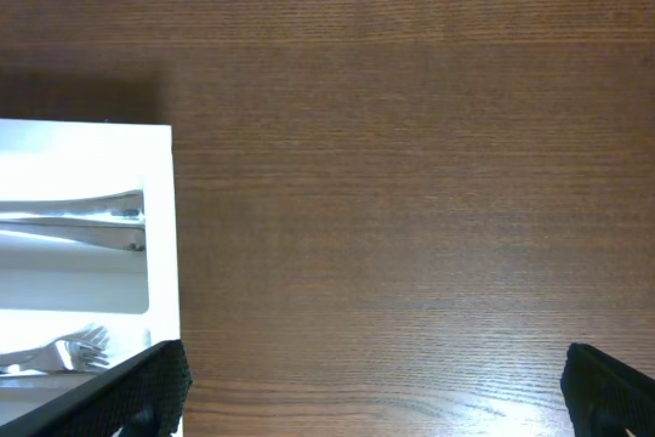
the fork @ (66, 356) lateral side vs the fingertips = left
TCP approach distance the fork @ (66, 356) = 6 inches
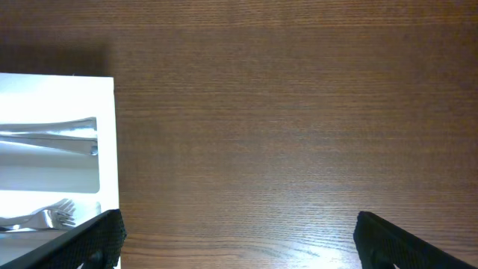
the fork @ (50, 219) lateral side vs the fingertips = left
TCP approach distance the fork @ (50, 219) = 6 inches
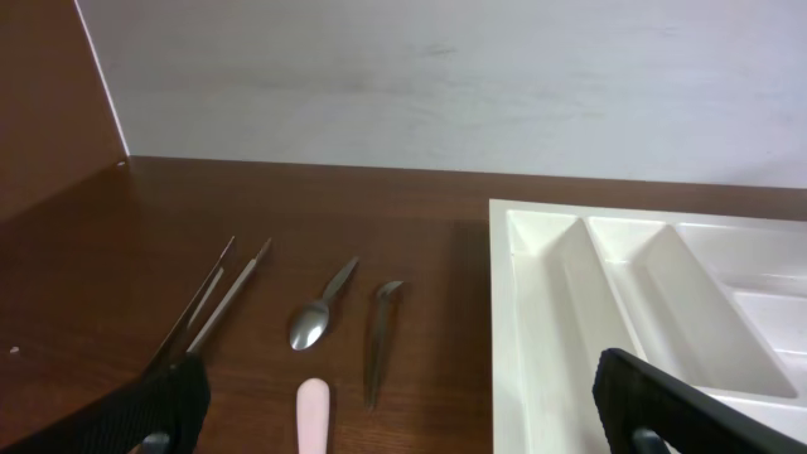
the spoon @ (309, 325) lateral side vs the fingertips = left
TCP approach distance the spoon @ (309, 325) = 8 inches
